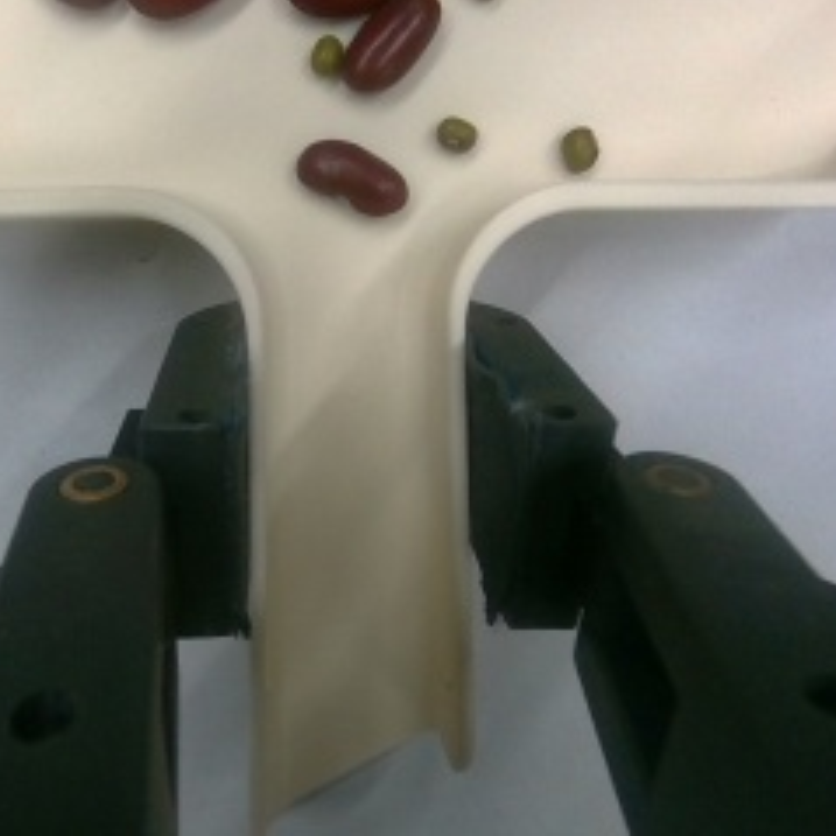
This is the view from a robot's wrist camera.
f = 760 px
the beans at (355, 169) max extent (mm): 14
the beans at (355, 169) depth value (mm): 93
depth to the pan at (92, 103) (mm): 97
